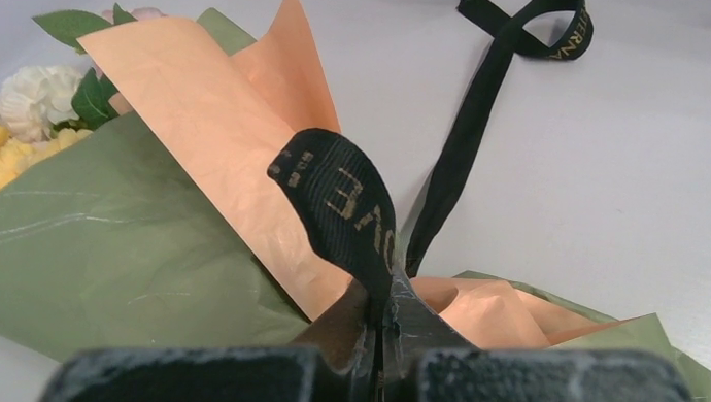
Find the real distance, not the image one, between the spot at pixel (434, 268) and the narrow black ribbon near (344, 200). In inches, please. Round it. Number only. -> 8
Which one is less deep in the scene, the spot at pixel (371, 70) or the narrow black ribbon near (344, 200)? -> narrow black ribbon near (344, 200)
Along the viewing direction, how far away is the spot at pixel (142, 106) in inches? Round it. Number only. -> 8
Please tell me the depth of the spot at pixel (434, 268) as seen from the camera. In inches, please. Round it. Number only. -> 11
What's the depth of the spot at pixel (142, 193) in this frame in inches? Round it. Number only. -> 10
